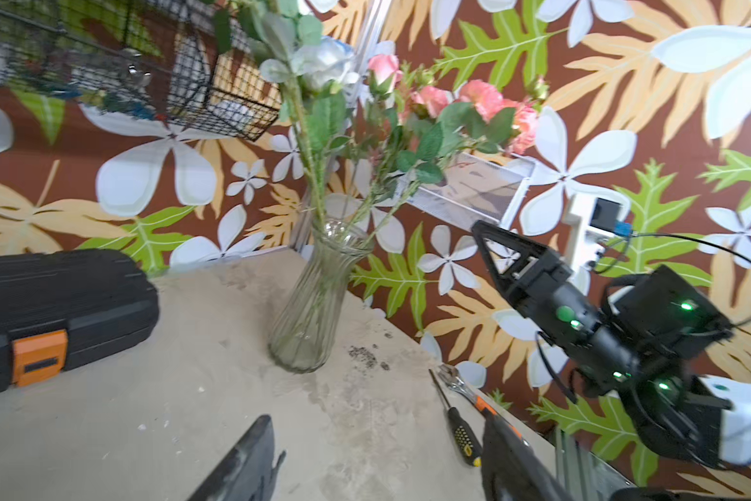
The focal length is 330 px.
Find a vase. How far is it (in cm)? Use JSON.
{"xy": [301, 337], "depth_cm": 48.2}
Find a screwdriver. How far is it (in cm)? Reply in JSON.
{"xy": [469, 450], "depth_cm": 48.8}
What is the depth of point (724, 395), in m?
0.294
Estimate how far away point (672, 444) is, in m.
0.296
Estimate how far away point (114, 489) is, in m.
0.293
